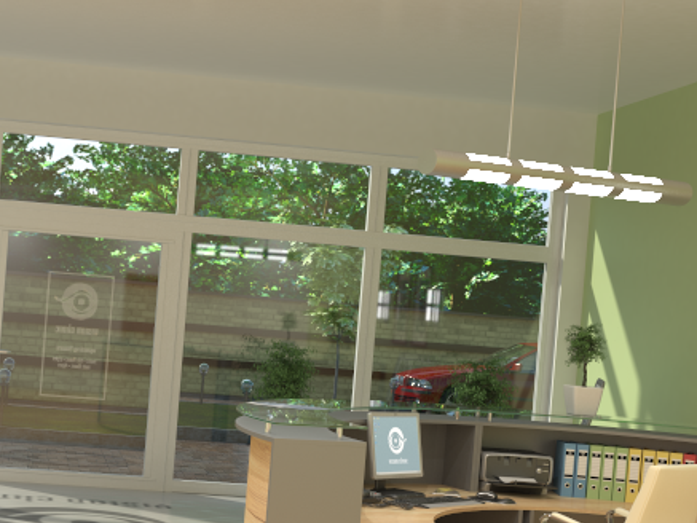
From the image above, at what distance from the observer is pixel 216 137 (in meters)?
11.8

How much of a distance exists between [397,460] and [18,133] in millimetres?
5889

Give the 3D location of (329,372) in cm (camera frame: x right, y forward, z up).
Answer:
(-17, 1214, -95)

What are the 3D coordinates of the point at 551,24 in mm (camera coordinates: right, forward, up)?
(1252, 9141, 1477)

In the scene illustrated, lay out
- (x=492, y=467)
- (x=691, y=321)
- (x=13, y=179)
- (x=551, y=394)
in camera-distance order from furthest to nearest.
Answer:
(x=551, y=394)
(x=13, y=179)
(x=691, y=321)
(x=492, y=467)

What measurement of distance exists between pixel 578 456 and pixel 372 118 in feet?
16.9

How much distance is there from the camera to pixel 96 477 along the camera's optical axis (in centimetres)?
1167

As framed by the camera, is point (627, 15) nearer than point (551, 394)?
Yes

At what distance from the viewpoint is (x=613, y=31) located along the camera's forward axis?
9.23 m

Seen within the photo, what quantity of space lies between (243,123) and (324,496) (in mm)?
6859

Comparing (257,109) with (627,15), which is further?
(257,109)

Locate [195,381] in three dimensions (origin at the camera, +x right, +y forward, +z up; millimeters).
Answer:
(-1293, 11887, -1019)

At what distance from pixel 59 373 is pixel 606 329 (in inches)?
179

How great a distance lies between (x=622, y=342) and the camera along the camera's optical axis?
1161 cm

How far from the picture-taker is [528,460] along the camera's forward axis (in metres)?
7.55

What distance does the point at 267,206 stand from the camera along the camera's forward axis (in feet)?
39.6

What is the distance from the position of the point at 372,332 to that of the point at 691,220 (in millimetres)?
2899

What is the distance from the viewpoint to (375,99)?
12156mm

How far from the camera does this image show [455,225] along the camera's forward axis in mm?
12416

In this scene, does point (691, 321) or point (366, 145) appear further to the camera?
point (366, 145)

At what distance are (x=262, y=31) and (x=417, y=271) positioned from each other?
10.6ft

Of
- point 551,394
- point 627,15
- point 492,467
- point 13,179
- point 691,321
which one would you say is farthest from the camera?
point 551,394

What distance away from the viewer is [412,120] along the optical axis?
1223 centimetres
